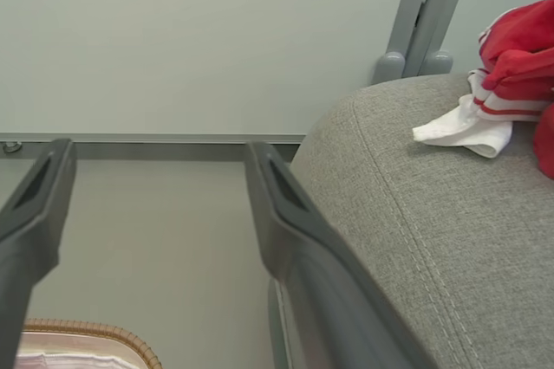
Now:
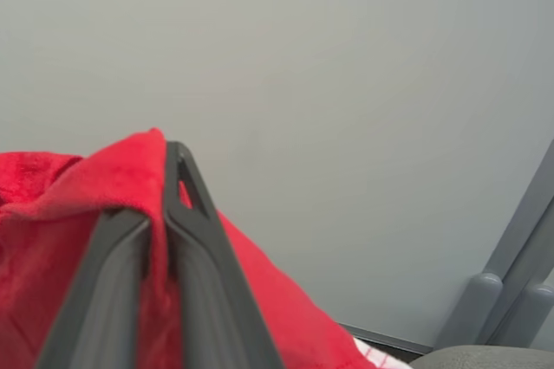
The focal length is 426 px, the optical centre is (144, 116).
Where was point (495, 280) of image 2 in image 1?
[398, 57]
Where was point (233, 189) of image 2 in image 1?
[152, 30]
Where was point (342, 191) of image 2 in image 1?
[250, 6]
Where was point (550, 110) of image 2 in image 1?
out of view
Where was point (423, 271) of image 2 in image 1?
[335, 65]
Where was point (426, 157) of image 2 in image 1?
out of view
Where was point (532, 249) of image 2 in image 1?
[425, 19]
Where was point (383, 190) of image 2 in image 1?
out of view
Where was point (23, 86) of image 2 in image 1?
out of view
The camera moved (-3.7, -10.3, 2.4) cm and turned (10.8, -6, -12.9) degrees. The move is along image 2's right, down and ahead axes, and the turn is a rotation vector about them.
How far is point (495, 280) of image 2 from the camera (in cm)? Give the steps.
In image 1: (398, 57)
Lens distortion: too large to triangulate
Estimated depth ≈ 55.3 cm
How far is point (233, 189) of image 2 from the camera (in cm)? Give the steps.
In image 1: (152, 30)
Lens distortion: small
With the camera's turn undone = (152, 30) rotated by (-10.8, 6, 12.9) degrees = (206, 119)
Parallax in y = 119 − 189 = -70 px
Pixels from centre = 119 − 116 = 3 px
Depth = (focal length × move down − pixels from centre × move ahead) ÷ parallax = (426 × (-10.3) − 3 × 2.4) ÷ (-70) = (-4387.8 − 7.2) ÷ (-70) = -4395 ÷ (-70) = 62.8 cm
